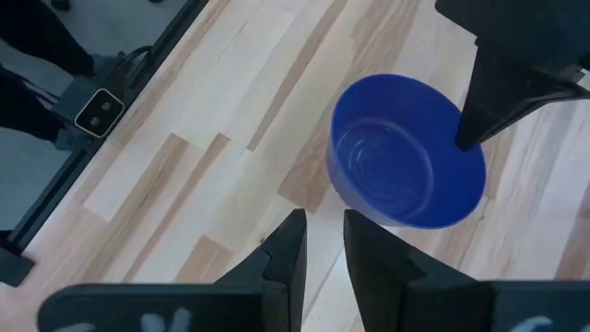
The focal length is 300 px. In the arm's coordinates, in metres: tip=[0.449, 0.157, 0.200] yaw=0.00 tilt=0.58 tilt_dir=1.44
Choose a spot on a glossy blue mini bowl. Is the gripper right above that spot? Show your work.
Glossy blue mini bowl: at (408, 180)
Where the gripper would land: (290, 227)
Error right in the picture ≈ 0.087 m
Error up in the picture ≈ 0.035 m
Picture right, in the arm's axes = (cos(yaw), sin(yaw)) = (cos(0.00), sin(0.00)) = (1.000, 0.000)
Picture up, in the arm's axes = (-sin(yaw), cos(yaw)) = (0.000, 1.000)
Move = error right · picture right + error up · picture up = 0.087 · (1.000, 0.000) + 0.035 · (0.000, 1.000) = (0.087, 0.035) m
Goal = tip + move = (0.449, 0.157) + (0.087, 0.035) = (0.536, 0.192) m
Length of the move = √(0.087² + 0.035²) = 0.094 m
Lined up (within 0.02 m)? 0.094 ≥ 0.02, so no
